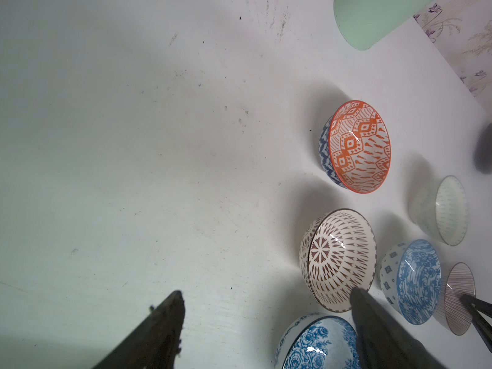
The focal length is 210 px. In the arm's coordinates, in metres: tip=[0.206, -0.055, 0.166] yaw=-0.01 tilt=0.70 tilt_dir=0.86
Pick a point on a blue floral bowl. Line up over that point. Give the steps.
Blue floral bowl: pixel (318, 342)
Where the gripper would land: (203, 236)
Gap right in the image ≈ 0.148 m
Gap up in the image ≈ -0.145 m
Image right, in the arm's axes = (cos(yaw), sin(yaw)) = (cos(-0.01), sin(-0.01)) = (1.000, -0.010)
Image up, in the arm's axes = (-sin(yaw), cos(yaw)) = (0.010, 1.000)
Move = gap right × image right + gap up × image up = 0.148 × (1.000, -0.010) + (-0.145) × (0.010, 1.000) = (0.147, -0.146) m
New position = tip + move = (0.206, -0.055) + (0.147, -0.146) = (0.353, -0.201) m
Length of the move = √(0.147² + (-0.146)²) = 0.207 m
Lined up before moving (within 0.02 m)? 0.207 ≥ 0.02, so no
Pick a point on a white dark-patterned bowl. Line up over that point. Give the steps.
White dark-patterned bowl: pixel (410, 264)
Where the gripper would land: (203, 236)
Gap right in the image ≈ 0.349 m
Gap up in the image ≈ -0.074 m
Image right, in the arm's axes = (cos(yaw), sin(yaw)) = (cos(-0.01), sin(-0.01)) = (1.000, -0.010)
Image up, in the arm's axes = (-sin(yaw), cos(yaw)) = (0.010, 1.000)
Move = gap right × image right + gap up × image up = 0.349 × (1.000, -0.010) + (-0.074) × (0.010, 1.000) = (0.348, -0.077) m
New position = tip + move = (0.206, -0.055) + (0.348, -0.077) = (0.554, -0.132) m
Length of the move = √(0.348² + (-0.077)²) = 0.356 m
Lined up before moving (within 0.02 m)? 0.356 ≥ 0.02, so no
